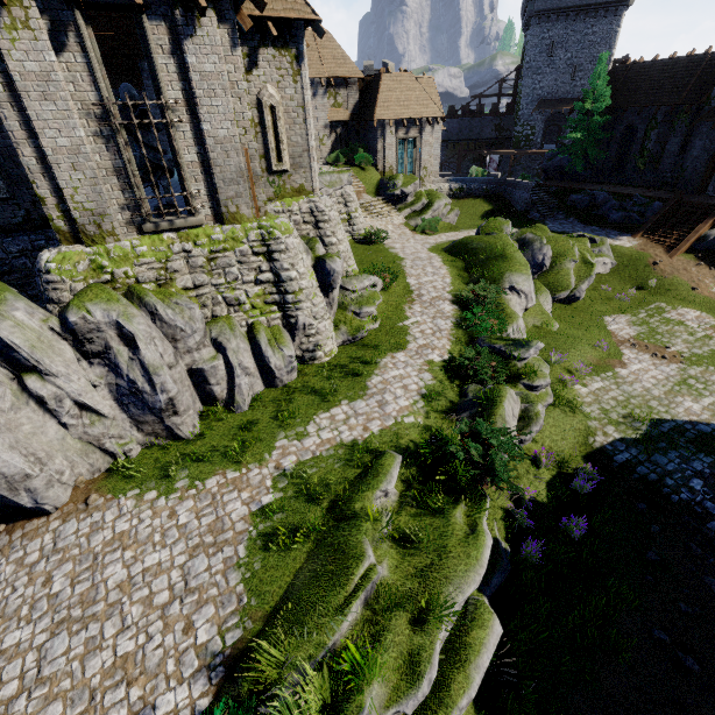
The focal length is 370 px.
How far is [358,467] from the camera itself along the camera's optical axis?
10.1 metres

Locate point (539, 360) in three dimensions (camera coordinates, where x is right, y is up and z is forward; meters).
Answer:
(7.11, -0.12, 14.50)

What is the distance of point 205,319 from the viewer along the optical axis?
41.0 ft

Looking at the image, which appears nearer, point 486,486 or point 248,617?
point 248,617

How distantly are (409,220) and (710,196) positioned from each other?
22.2m

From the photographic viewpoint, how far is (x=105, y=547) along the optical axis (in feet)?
29.1

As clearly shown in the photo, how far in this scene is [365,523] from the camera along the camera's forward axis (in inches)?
326

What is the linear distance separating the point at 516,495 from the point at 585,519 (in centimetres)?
248

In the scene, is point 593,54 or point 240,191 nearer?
point 240,191

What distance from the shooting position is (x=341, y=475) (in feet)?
32.3

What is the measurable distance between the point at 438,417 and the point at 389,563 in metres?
5.32

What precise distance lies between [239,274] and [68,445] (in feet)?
22.5

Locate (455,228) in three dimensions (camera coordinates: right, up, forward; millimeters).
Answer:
(7772, 10160, 29442)

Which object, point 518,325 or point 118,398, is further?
point 518,325

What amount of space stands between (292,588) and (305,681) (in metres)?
1.54

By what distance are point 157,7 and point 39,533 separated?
13.4 metres

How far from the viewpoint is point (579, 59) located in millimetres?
45151

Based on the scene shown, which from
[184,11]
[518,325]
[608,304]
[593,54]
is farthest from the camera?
[593,54]

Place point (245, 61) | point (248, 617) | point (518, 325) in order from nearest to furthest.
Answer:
point (248, 617) → point (245, 61) → point (518, 325)

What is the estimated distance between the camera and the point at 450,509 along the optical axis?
8.96m

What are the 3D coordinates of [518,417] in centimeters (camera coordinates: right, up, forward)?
(525, -196, 1209)

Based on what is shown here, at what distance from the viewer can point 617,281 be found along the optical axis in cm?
2387

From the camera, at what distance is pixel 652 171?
3243cm
